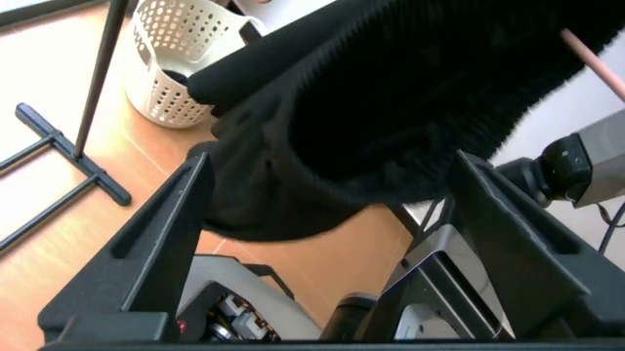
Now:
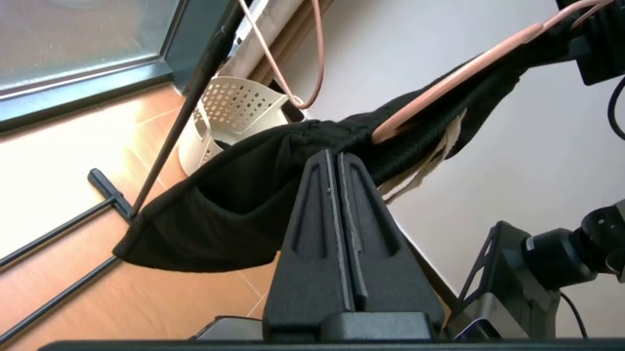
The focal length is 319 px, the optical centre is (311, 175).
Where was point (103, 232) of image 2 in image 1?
[45, 174]
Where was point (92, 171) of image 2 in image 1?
[19, 106]
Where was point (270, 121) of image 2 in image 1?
[226, 47]
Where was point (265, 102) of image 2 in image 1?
[220, 26]
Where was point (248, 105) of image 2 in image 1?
[202, 29]
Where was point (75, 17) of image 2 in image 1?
out of view
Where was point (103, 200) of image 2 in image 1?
[39, 139]
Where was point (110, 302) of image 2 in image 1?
[64, 247]
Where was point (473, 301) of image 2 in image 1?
[432, 233]
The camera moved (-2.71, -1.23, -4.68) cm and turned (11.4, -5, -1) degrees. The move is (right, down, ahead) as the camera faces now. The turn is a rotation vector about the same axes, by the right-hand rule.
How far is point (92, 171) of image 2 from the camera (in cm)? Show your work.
Match in image 1: (19, 106)
Lens distortion: too large to triangulate
Estimated depth ≈ 101.0 cm
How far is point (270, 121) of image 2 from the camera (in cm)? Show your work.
Match in image 1: (226, 47)
Lens distortion: small
With the camera's turn undone = (226, 47) rotated by (-11.4, 5, 1) degrees = (261, 117)
Disparity in x = 261 − 270 = -9 px, too small to triangulate
Estimated depth ≈ 133.0 cm
